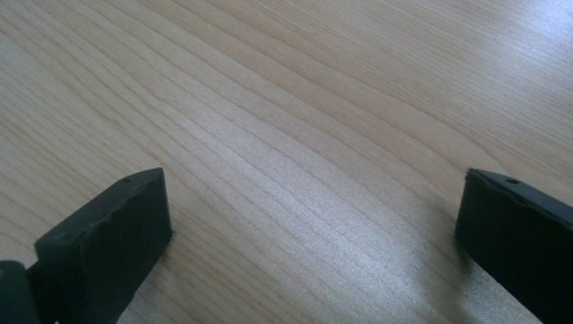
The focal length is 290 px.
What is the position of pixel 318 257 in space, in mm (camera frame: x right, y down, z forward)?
(10, 31, 94)

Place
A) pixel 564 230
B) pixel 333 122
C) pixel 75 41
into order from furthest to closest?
pixel 75 41, pixel 333 122, pixel 564 230

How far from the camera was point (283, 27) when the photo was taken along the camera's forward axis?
0.139 m

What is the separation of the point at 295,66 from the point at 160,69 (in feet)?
0.194

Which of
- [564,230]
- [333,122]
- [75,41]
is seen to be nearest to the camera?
[564,230]

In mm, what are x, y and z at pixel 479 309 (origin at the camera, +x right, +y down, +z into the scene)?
(58, 45, 88)

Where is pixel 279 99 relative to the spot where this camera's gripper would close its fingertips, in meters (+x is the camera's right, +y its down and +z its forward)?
(-0.012, -0.032, 0.008)

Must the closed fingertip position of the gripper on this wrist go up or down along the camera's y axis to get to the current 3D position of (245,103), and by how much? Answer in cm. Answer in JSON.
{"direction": "up", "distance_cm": 3.0}

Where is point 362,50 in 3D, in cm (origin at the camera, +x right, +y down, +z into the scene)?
(3.5, -5.0, 13.3)

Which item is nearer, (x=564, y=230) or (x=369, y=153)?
(x=564, y=230)

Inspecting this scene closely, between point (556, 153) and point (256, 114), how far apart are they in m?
0.115

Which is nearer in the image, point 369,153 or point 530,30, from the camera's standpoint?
point 369,153

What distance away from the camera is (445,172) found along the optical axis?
107mm

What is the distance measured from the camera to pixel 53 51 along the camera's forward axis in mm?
133

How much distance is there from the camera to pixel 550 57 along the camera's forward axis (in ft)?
0.430

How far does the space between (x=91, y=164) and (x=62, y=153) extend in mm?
13

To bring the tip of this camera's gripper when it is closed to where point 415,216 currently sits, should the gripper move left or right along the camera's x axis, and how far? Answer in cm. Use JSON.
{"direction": "right", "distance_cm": 3.5}

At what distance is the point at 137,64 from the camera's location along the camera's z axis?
129 millimetres

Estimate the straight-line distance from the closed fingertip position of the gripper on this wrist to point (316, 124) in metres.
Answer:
0.021

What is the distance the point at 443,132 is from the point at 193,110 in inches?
3.91

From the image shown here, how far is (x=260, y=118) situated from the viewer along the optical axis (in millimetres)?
117

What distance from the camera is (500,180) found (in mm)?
73

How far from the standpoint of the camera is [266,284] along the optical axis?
91mm

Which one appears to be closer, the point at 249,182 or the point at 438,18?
the point at 249,182

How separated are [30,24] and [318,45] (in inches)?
5.46

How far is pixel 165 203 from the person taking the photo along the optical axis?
0.259ft

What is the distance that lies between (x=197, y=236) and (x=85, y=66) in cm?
9.5
